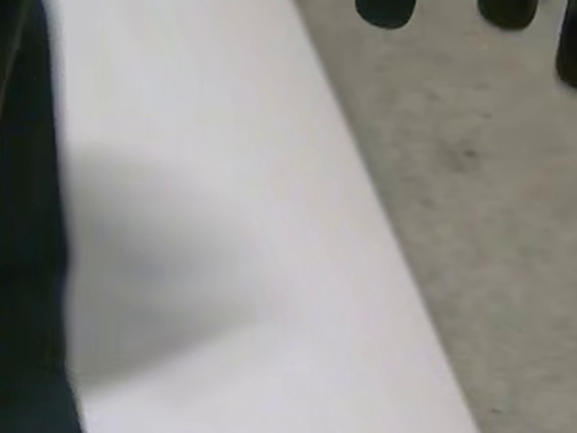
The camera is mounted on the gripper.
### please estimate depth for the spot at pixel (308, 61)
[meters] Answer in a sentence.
The estimated depth of the spot at pixel (308, 61) from the camera is 0.569 m.

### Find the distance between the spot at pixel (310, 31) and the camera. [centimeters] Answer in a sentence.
The camera sees the spot at pixel (310, 31) at a depth of 59.3 cm.

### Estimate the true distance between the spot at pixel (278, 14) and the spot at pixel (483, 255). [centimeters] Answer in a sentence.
As the crow flies, the spot at pixel (278, 14) to the spot at pixel (483, 255) is 22.9 cm.

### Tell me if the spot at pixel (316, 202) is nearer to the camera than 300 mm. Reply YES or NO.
NO

